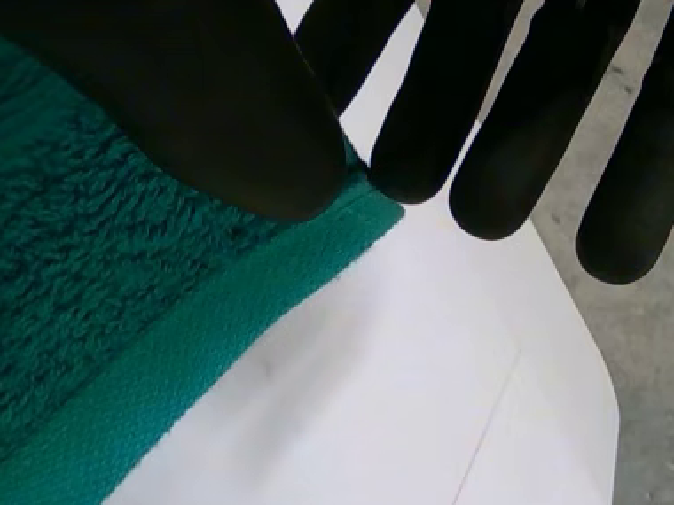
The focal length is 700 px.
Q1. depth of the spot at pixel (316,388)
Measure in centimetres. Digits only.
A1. 22.4

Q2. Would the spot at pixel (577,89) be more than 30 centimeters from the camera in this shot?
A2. nope

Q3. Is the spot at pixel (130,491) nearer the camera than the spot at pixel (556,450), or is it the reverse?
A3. spot at pixel (130,491)

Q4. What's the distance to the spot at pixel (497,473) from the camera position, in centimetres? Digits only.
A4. 30.2

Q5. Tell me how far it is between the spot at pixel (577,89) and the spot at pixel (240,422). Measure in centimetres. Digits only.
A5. 12.4

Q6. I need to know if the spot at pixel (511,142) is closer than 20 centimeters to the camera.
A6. yep

